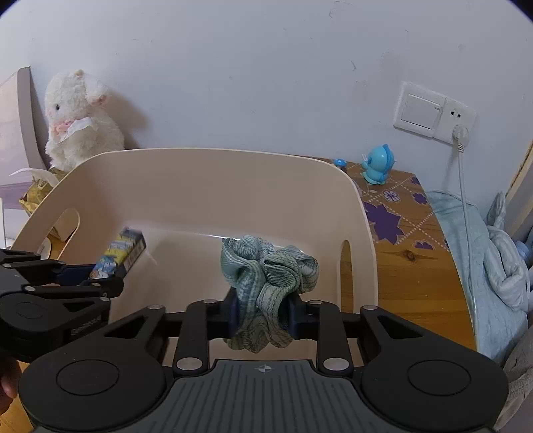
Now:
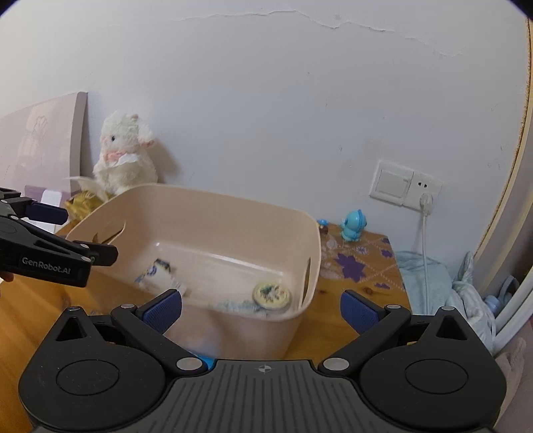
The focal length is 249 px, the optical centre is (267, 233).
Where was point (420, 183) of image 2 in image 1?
[453, 112]
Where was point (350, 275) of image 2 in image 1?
[385, 235]
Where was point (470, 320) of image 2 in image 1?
[510, 279]
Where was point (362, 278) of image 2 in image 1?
[399, 236]
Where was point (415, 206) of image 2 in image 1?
[447, 139]
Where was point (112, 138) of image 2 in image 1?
[57, 107]
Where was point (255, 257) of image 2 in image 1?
[259, 227]
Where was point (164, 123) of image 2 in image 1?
[119, 70]
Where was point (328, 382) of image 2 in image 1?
on the gripper
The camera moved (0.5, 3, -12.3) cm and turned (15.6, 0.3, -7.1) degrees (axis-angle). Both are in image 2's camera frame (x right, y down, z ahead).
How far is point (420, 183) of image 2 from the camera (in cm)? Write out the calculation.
In image 1: (453, 112)
Lens distortion: too large to triangulate
Estimated depth ~ 48.1 cm
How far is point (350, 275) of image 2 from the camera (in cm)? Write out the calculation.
In image 1: (385, 235)
Lens distortion: too large to triangulate
Estimated depth ~ 42.4 cm
